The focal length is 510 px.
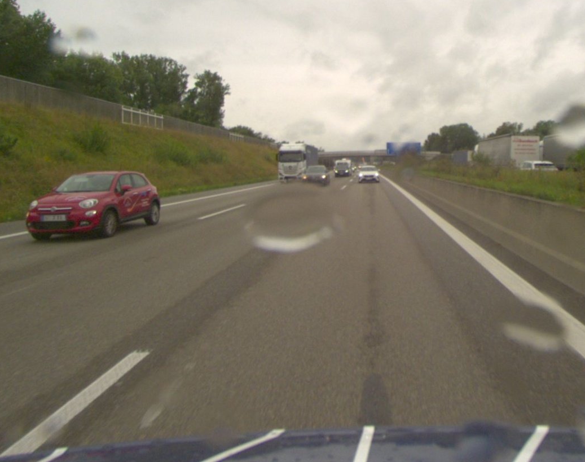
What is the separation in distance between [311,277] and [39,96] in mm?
40540

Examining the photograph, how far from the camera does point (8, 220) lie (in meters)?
20.3

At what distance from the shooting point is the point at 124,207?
13.8m

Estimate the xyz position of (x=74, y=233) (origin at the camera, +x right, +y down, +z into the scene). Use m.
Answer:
(-4.70, -0.02, 12.44)

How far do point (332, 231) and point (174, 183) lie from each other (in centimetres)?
3262

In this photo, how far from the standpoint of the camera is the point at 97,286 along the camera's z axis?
824 cm

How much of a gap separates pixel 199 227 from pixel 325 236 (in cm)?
475

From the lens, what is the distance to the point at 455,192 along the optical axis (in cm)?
1458

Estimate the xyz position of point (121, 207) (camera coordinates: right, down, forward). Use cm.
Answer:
(-409, -65, 1360)

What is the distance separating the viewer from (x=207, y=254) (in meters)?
10.6

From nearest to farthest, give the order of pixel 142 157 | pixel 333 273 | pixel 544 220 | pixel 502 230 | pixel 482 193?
pixel 544 220
pixel 333 273
pixel 502 230
pixel 482 193
pixel 142 157

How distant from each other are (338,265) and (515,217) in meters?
3.09

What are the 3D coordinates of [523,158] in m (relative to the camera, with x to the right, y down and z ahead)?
(19.69, -6.01, 40.40)

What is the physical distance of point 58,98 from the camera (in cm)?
4401

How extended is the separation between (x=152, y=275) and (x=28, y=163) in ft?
80.2

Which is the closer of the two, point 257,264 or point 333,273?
point 333,273

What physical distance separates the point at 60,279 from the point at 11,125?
2878cm

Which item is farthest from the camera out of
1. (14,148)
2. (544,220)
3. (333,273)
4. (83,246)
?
(14,148)

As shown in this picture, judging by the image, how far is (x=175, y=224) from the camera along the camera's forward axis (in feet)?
53.5

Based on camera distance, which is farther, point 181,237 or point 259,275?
point 181,237

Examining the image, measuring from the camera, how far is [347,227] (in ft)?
44.6

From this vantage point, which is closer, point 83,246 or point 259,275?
point 259,275

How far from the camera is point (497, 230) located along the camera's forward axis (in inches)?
367
